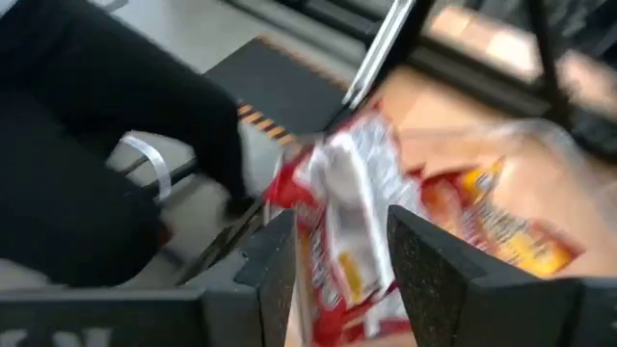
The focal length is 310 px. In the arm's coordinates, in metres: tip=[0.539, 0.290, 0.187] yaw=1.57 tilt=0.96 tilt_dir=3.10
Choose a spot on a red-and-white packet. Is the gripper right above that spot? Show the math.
Red-and-white packet: pixel (343, 193)
Spot straight below the gripper: (308, 321)
Offset right in the image ≈ 0.013 m
Offset up in the image ≈ 0.050 m
Image right, in the arm's axes = (cos(yaw), sin(yaw)) = (cos(1.57), sin(1.57)) = (0.001, 1.000)
Image up, in the arm's axes = (-sin(yaw), cos(yaw)) = (-1.000, 0.001)
Move = offset right · image right + offset up · image up = 0.013 · (0.001, 1.000) + 0.050 · (-1.000, 0.001) = (-0.050, 0.013) m
New position = tip + move = (0.539, 0.290) + (-0.050, 0.013) = (0.489, 0.303) m
Length of the move = √((-0.050)² + 0.013²) = 0.052 m
Lined up (within 0.02 m)? 0.052 ≥ 0.02, so no
